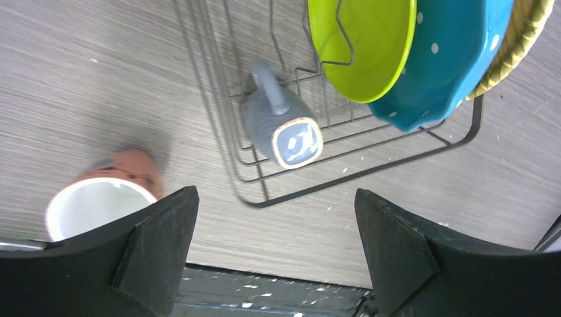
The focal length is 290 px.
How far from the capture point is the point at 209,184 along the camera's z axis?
0.351 meters

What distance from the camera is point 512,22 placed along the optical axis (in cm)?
18.5

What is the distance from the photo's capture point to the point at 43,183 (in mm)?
301

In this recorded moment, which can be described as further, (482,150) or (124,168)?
(482,150)

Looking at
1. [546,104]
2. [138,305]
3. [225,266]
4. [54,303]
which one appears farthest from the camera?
[546,104]

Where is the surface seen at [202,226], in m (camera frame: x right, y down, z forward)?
(-0.102, 0.088, 0.370)

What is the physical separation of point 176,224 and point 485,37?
0.177 m

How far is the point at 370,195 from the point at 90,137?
294 millimetres

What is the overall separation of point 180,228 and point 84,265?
61 millimetres

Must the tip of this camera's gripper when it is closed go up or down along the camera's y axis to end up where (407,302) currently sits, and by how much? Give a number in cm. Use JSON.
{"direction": "down", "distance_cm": 2.7}

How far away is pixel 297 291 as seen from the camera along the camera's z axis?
45.8 centimetres

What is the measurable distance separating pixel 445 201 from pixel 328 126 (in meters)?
0.264

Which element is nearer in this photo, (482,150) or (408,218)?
(408,218)

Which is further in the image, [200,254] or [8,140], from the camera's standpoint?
[200,254]

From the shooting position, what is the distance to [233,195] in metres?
0.365

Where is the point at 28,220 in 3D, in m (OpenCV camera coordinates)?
(-0.277, 0.068, 0.311)

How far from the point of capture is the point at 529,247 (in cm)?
58.9

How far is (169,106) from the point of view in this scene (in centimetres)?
30.5

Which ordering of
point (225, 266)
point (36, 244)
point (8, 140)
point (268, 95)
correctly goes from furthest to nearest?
point (225, 266) → point (36, 244) → point (8, 140) → point (268, 95)

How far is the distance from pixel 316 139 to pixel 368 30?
0.322 feet

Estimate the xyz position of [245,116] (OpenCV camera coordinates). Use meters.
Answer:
(-0.035, -0.043, 0.288)

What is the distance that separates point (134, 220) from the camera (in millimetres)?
97

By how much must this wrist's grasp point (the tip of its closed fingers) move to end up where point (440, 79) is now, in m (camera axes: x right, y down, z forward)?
(0.113, -0.073, 0.046)

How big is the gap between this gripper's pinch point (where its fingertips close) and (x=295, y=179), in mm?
232

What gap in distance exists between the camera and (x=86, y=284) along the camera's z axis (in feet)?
0.211

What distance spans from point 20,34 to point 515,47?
0.392 meters

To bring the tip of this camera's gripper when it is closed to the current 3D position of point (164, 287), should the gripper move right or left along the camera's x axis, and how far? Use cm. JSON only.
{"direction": "left", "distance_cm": 4.1}
